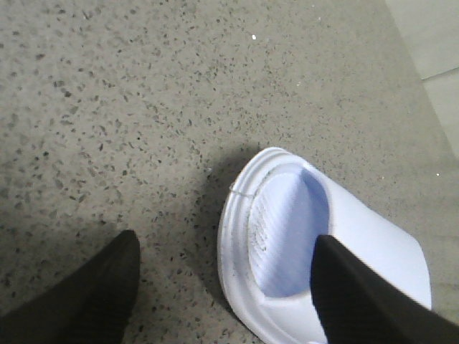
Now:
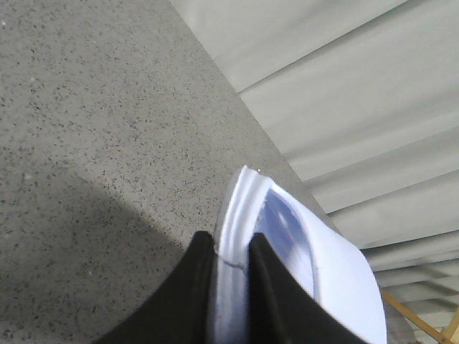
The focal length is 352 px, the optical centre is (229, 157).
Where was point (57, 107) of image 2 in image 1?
[286, 73]
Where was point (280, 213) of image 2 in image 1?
moved
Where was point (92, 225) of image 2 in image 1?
hidden
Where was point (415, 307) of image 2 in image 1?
out of view
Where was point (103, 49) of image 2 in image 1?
[322, 14]
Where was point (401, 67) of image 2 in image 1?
out of view
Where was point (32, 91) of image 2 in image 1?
[268, 52]
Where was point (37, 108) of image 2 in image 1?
[271, 72]
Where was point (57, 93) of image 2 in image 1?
[286, 57]
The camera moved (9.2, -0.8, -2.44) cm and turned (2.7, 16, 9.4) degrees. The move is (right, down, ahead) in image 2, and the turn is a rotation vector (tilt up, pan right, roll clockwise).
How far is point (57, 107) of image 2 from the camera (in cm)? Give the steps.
In image 1: (286, 73)
Lens distortion: small
Without the rotation = (286, 73) rotated by (-2.7, -16, -9.4) degrees = (174, 90)
Parallax in x = 174 - 57 = 117 px
Pixels from centre = 174 - 229 = -55 px
Depth = (focal length * move right - pixels from centre * move ahead) / parallax = (352 * 9.2 - (-55) * (-2.44)) / 117 = (3238.4 - 134.2) / 117 = 3104.2 / 117 = 26.5 cm
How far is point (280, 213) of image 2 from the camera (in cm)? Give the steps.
In image 1: it moved, so can't triangulate
Estimated depth ≈ 15.2 cm
